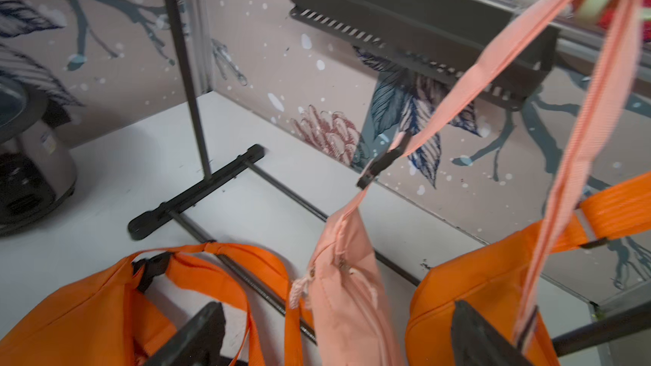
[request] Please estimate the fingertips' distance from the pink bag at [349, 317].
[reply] ~226 mm.
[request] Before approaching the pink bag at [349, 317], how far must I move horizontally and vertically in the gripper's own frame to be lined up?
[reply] Right: 12 mm / down: 185 mm.
